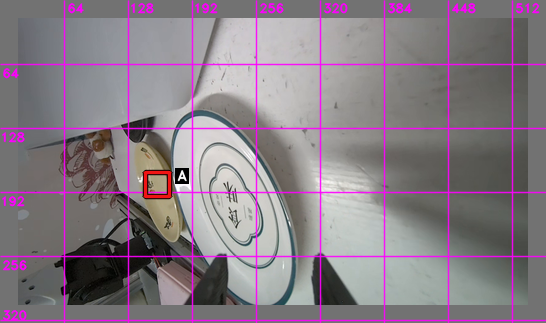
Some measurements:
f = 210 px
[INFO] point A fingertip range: 312 millimetres
